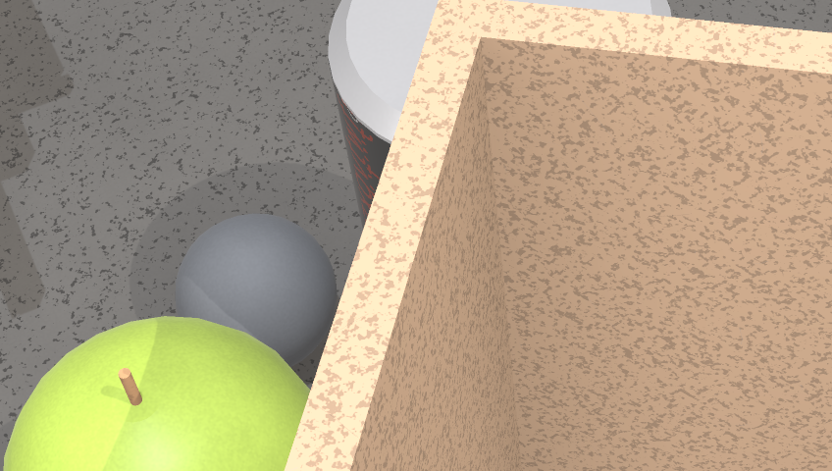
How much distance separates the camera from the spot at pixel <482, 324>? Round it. 27 cm
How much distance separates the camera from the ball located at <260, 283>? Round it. 38 cm
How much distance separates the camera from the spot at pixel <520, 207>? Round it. 27 cm
